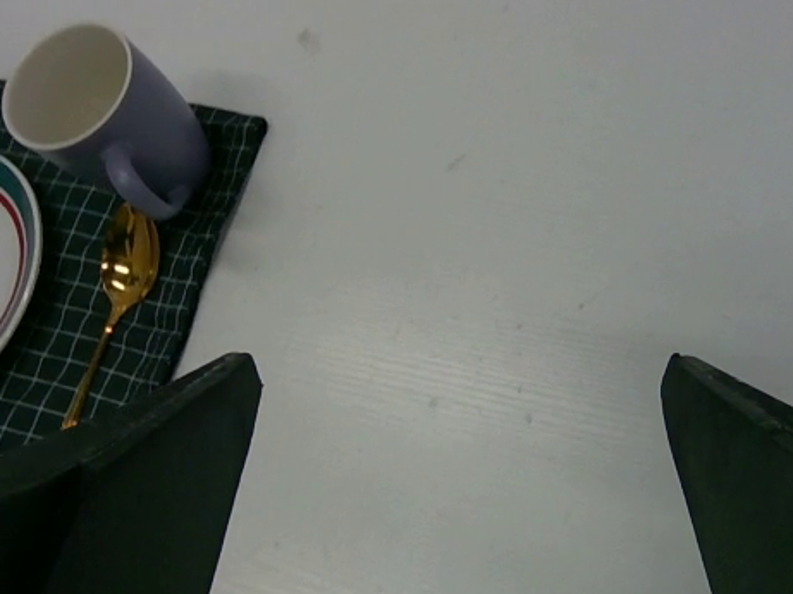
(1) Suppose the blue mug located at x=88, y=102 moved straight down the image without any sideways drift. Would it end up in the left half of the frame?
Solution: yes
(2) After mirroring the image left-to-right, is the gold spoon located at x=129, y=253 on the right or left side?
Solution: right
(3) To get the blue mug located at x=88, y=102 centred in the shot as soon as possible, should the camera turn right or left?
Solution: left
